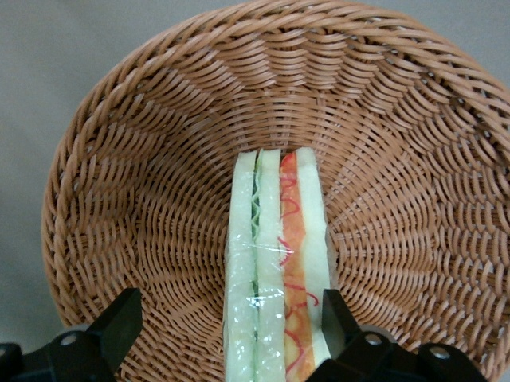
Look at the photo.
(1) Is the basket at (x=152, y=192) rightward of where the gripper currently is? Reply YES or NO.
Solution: NO
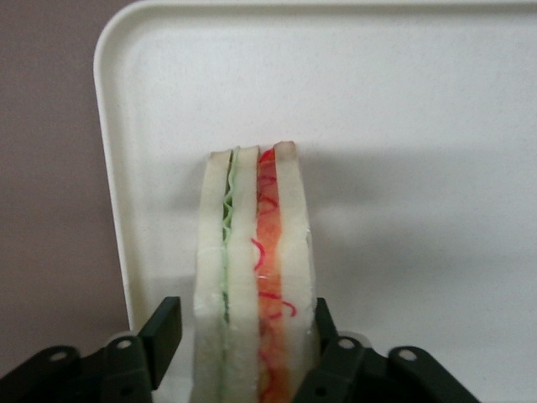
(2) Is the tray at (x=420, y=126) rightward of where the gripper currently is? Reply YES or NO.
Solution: YES
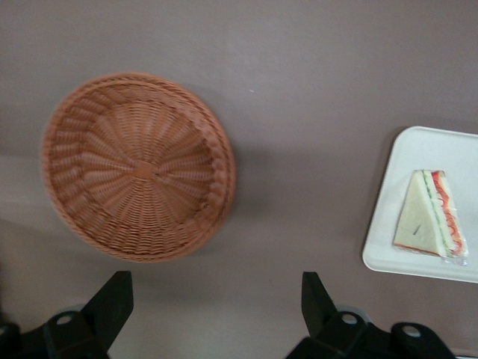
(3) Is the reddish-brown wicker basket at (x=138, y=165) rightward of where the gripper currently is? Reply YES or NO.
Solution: NO
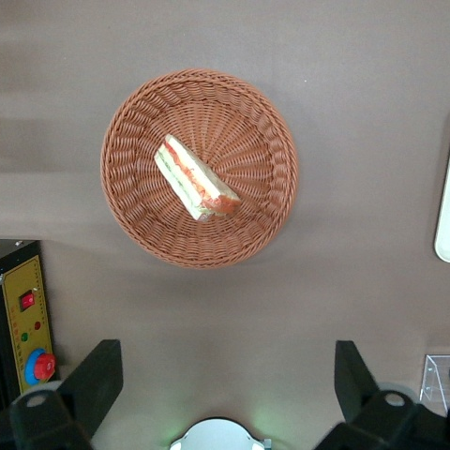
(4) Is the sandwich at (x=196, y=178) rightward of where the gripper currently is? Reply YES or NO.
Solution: NO
